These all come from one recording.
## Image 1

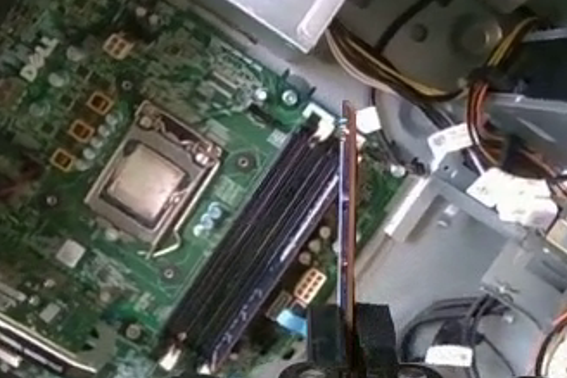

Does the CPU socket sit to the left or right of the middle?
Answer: Left
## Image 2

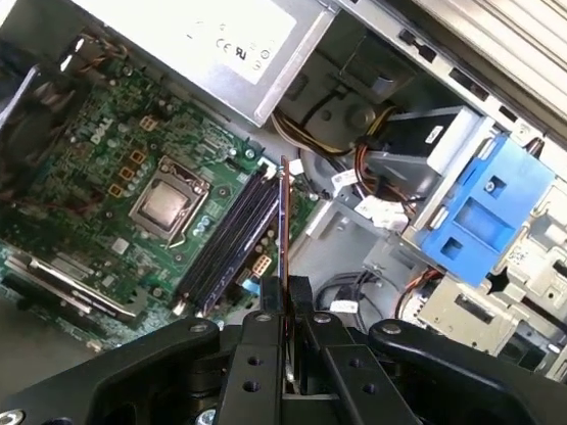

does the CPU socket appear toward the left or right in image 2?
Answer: Left
